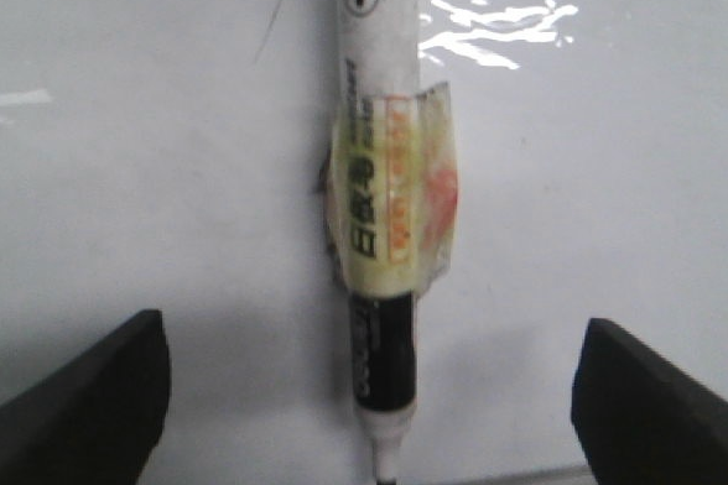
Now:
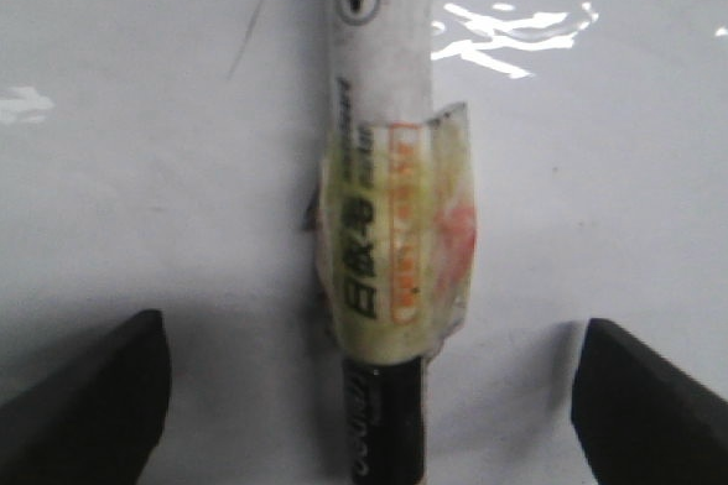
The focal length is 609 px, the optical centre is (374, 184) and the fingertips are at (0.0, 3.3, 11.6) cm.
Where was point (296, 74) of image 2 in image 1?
[311, 59]
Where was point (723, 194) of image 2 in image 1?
[665, 162]
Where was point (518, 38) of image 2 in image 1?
[492, 30]
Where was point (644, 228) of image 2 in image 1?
[599, 191]
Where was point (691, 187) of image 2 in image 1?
[638, 156]
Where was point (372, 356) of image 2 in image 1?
[373, 290]
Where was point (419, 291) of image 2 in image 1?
[410, 235]
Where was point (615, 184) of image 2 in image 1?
[574, 154]
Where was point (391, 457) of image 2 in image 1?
[388, 377]
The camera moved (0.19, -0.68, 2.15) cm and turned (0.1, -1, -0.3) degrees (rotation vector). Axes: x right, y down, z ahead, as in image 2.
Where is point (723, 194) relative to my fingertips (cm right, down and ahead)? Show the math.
Match in image 1: (665, 162)
Lens distortion: small
Corrected for the turn = (665, 162) rotated by (-0.1, 1, 0.3) degrees = (678, 164)
Disparity in x = 678 - 723 = -45 px
Pixels from centre = 678 - 374 = 304 px
Depth = (focal length * move right - pixels from centre * move ahead) / disparity = (609 * 0.19 - 304 * 2.15) / (-45) = (115.71 - 653.6) / (-45) = -537.89 / (-45) = 12.0 cm
Right of the camera = (x - centre x) * depth / focal length = (723 - 374) * 12.0 / 609 = 6.9 cm
Down from the camera = (y - centre y) * depth / focal length = (194 - 184) * 12.0 / 609 = 0.2 cm
Offset = (right, down, depth) - fingertips = (6.9, 0.2, 12.0) - (0.0, 3.3, 11.6) = (6.9, -3.1, 0.4) cm
Between the fingers? no
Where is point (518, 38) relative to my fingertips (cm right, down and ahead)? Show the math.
Match in image 1: (492, 30)
Lens distortion: small
Corrected for the turn = (492, 30) rotated by (-0.1, 1, 0.3) degrees = (504, 31)
Disparity in x = 504 - 518 = -14 px
Pixels from centre = 504 - 374 = 130 px
Depth = (focal length * move right - pixels from centre * move ahead) / disparity = (609 * 0.19 - 130 * 2.15) / (-14) = (115.71 - 279.5) / (-14) = -163.79 / (-14) = 11.7 cm
Right of the camera = (x - centre x) * depth / focal length = (518 - 374) * 11.7 / 609 = 2.8 cm
Down from the camera = (y - centre y) * depth / focal length = (38 - 184) * 11.7 / 609 = -2.8 cm
Offset = (right, down, depth) - fingertips = (2.8, -2.8, 11.7) - (0.0, 3.3, 11.6) = (2.8, -6.1, 0.1) cm
Between the fingers? no
